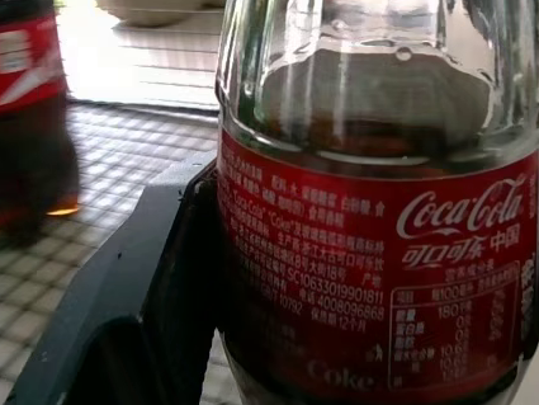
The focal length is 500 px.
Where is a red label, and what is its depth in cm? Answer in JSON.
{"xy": [392, 287], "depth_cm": 5.9}
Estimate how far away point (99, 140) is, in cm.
30.3
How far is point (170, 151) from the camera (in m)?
0.292
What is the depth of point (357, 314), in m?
0.060
